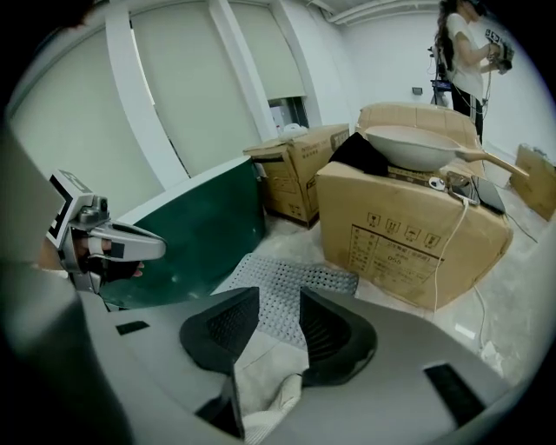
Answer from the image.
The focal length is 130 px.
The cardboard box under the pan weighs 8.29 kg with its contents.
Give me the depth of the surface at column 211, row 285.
The distance between the camera and the surface at column 211, row 285 comes out to 25.8 inches.
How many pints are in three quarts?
There are six pints in three quarts.
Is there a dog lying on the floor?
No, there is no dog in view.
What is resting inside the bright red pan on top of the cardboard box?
The pan on the box isn't bright red; it is a pale, whitish colour.
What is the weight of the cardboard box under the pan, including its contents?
8.29 kg
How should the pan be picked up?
Grip it firmly by its long handle.
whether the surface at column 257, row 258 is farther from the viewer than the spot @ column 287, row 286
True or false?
True
